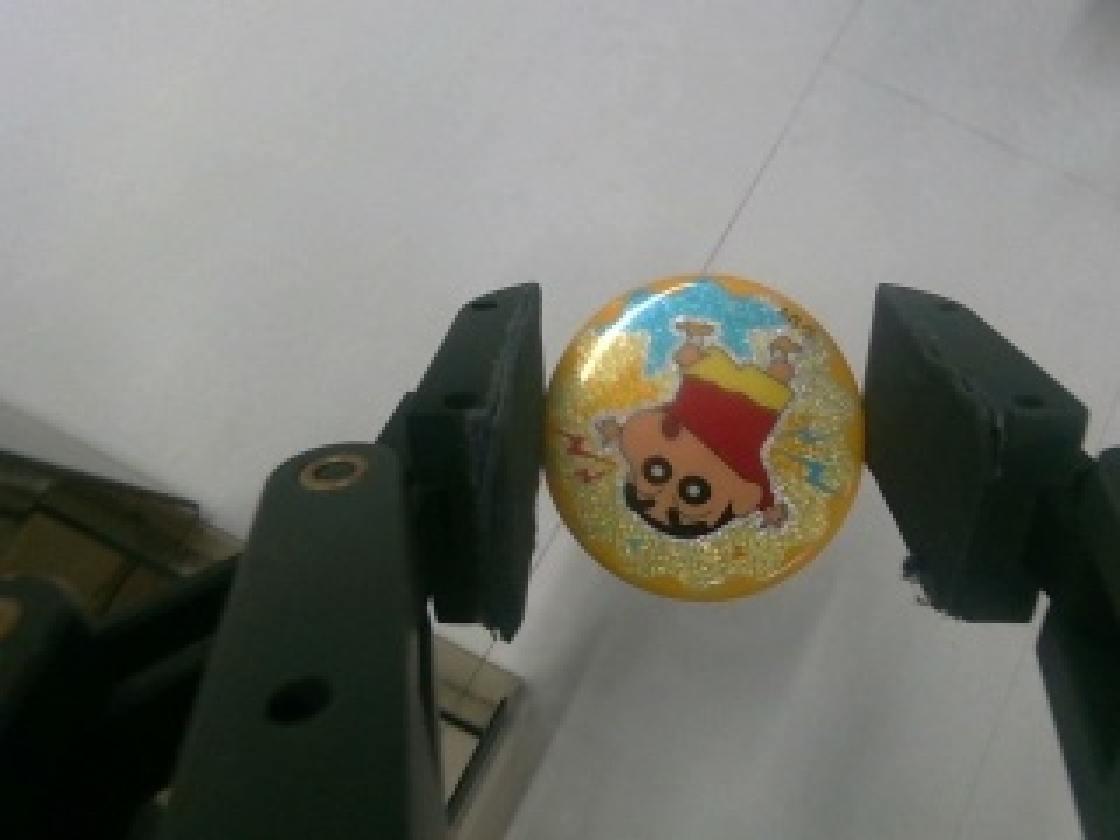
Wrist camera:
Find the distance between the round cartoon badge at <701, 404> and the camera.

9.2 centimeters

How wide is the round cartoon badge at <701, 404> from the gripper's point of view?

3.9 centimeters

